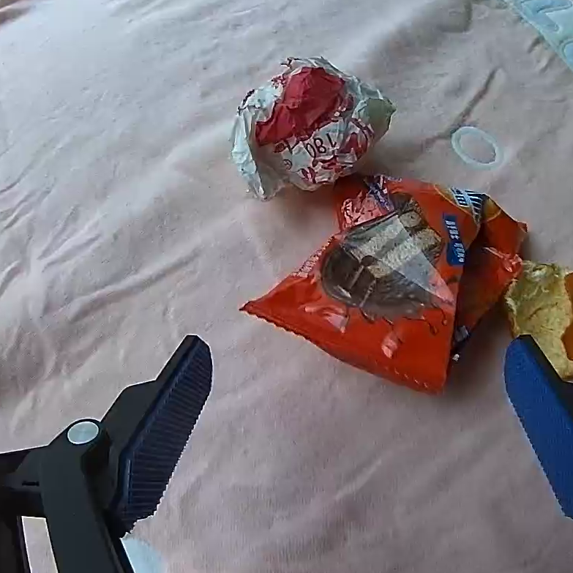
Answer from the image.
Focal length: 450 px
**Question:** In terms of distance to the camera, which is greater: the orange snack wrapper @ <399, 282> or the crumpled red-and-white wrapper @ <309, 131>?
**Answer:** the crumpled red-and-white wrapper

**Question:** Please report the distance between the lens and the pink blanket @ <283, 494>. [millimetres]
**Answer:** 133 millimetres

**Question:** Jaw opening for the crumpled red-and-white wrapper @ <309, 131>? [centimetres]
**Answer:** 5.9 centimetres

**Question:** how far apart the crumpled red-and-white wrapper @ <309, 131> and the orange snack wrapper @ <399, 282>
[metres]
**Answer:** 0.064 metres

